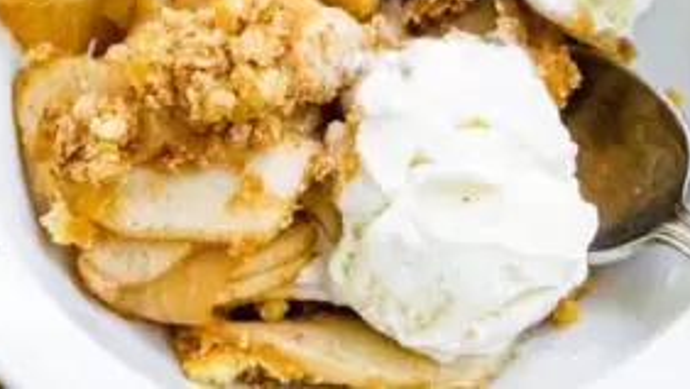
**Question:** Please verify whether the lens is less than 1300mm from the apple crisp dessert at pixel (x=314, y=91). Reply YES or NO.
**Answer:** YES.

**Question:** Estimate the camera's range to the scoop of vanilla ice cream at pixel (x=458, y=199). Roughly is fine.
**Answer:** 516mm.

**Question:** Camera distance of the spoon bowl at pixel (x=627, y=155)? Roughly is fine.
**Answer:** 549mm.

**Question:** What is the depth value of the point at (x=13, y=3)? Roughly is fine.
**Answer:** 547mm.

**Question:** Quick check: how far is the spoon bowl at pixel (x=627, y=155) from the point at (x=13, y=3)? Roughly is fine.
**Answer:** 114mm.

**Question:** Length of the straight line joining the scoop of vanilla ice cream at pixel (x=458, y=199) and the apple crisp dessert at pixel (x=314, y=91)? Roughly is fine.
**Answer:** 32mm.

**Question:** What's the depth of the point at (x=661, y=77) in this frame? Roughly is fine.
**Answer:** 568mm.

